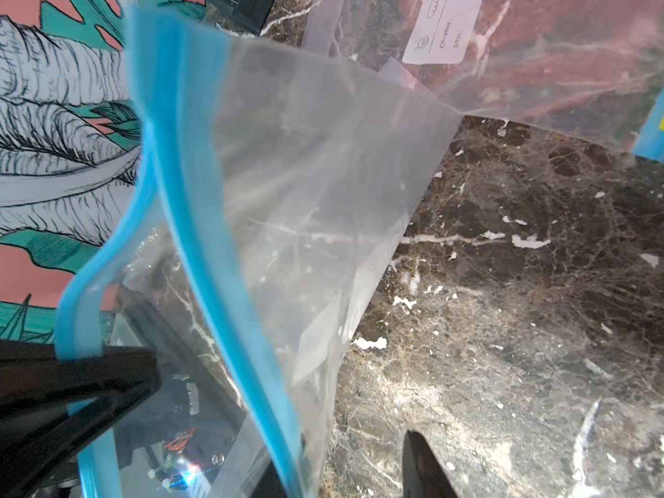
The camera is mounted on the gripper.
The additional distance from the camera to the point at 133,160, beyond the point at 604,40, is 378 mm.
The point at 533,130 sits 205 mm from the camera.
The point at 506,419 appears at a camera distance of 190 mm.
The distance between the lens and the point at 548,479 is 172 mm.
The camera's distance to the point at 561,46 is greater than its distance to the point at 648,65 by 29 mm.
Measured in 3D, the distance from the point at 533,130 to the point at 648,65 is 60 mm.
